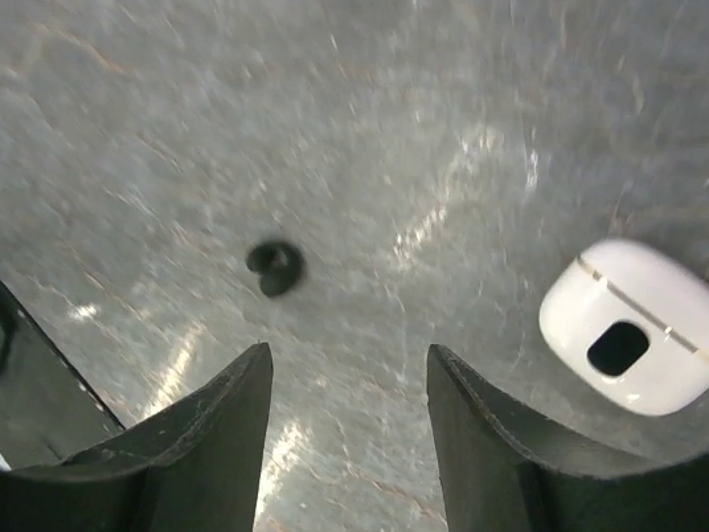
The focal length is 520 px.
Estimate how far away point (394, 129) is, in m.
0.207
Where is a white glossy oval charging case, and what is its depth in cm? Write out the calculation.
Position in the image: (621, 291)
Opposite edges: (592, 385), (686, 270)
Size in the image = sqrt((686 - 592)^2 + (385 - 270)^2) = 149 px
Actual size: about 4.4 cm
Distance = focal length * actual size / size in the image = 520 * 4.4 / 149 = 15.4 cm
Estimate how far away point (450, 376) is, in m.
0.116
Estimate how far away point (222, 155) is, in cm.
25.1
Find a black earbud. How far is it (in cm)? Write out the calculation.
Position in the image: (277, 261)
Opposite edges: (264, 243), (290, 288)
Size in the image = sqrt((290 - 264)^2 + (288 - 243)^2) = 52 px
Actual size: about 2.5 cm
Distance = focal length * actual size / size in the image = 520 * 2.5 / 52 = 25.0 cm
